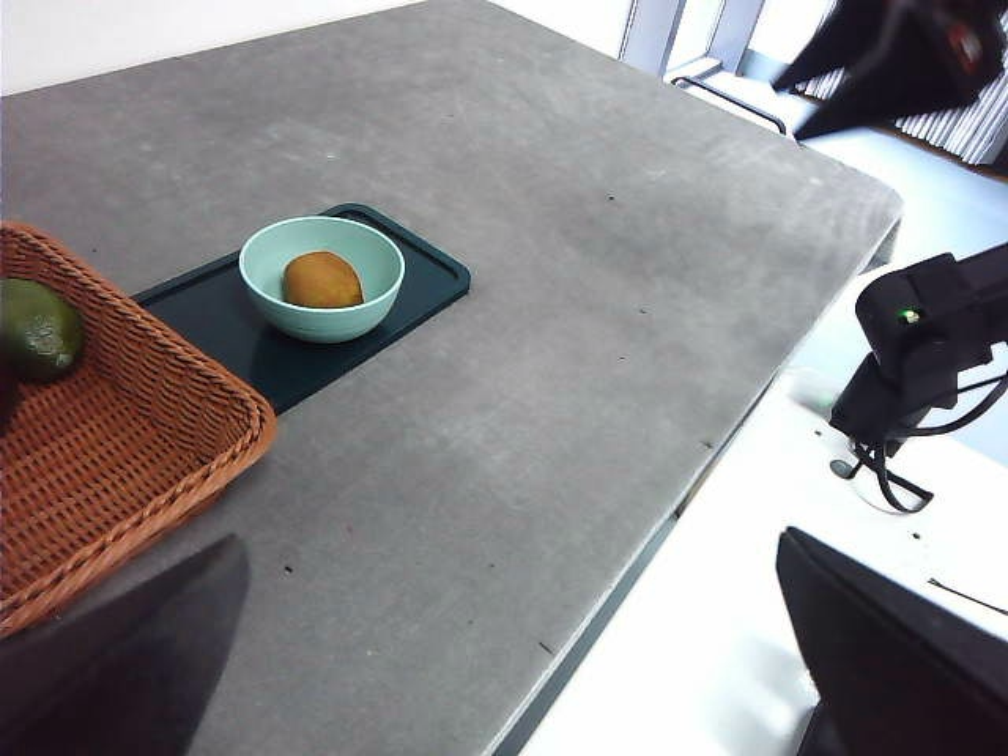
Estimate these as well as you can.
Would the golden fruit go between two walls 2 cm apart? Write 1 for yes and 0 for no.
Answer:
0
